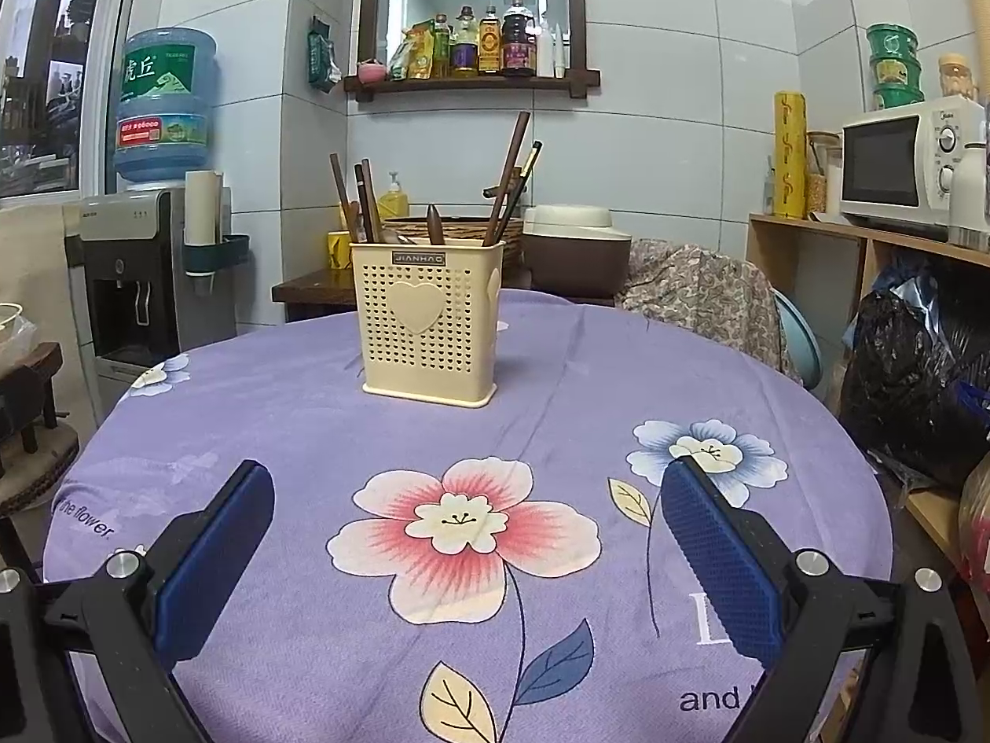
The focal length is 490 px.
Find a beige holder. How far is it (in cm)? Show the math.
Pixel: (426, 299)
Opposite edges: (418, 399), (427, 245)
Apparent size = sqrt((427 - 418)**2 + (399 - 245)**2) = 154 px
Physical size ~ 15.2 cm
Depth = focal length * physical size / apparent size = 490 * 15.2 / 154 = 48.4 cm
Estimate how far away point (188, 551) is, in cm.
6.9
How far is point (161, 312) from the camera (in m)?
0.934
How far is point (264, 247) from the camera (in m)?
1.142
